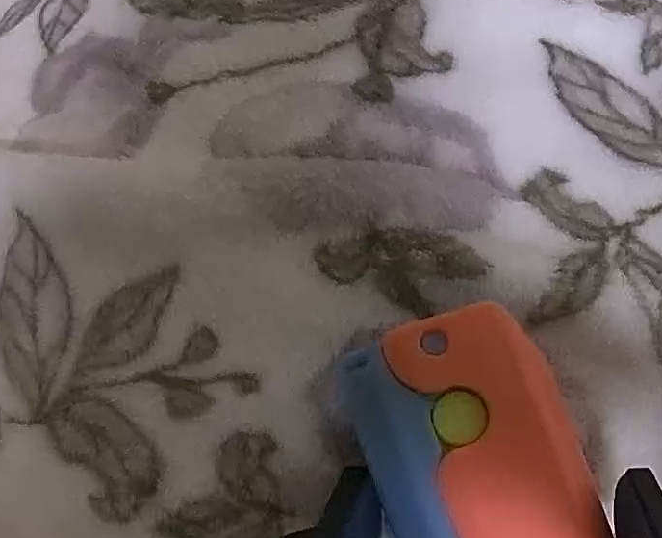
the surface at [169, 350] depth estimate	137 mm
sensor-to-surface at [431, 160] distance	150 mm
the surface at [123, 525] camera distance	124 mm
